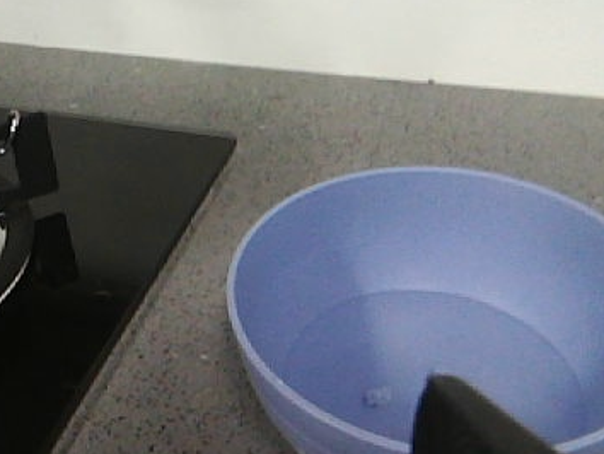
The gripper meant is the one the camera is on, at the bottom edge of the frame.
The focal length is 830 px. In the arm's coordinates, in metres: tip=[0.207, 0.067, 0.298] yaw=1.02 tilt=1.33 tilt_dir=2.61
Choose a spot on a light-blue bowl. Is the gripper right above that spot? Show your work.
Light-blue bowl: at (384, 279)
Going straight down, the gripper lands: below the picture
Offset right in the picture ≈ 0.070 m
Offset up in the picture ≈ 0.211 m
Picture right, in the arm's axes = (cos(yaw), sin(yaw)) = (cos(1.02), sin(1.02)) = (0.523, 0.852)
Picture up, in the arm's axes = (-sin(yaw), cos(yaw)) = (-0.852, 0.523)
Move = offset right × picture right + offset up × picture up = 0.070 × (0.523, 0.852) + 0.211 × (-0.852, 0.523) = (-0.143, 0.170) m
Target = tip + move = (0.207, 0.067) + (-0.143, 0.170) = (0.064, 0.237) m
Distance to move = √((-0.143)² + 0.170²) = 0.222 m
Lined up (within 0.02 m)? 0.222 ≥ 0.02, so no
